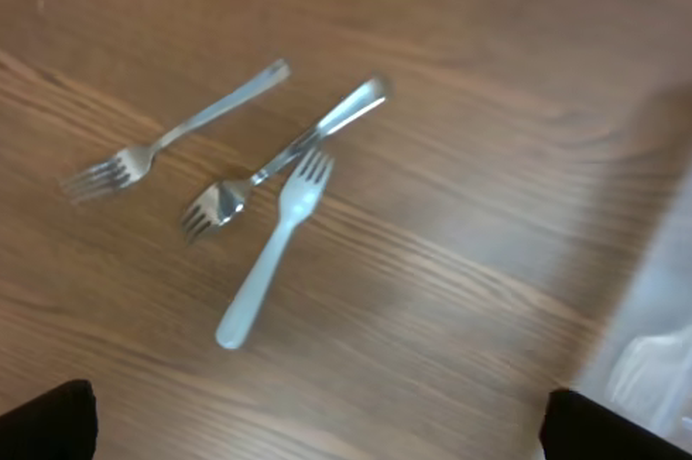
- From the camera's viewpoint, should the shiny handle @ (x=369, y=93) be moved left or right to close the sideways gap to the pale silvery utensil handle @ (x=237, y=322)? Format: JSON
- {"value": "left"}
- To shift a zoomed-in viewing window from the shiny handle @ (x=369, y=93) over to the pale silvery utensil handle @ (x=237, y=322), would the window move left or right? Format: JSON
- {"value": "left"}
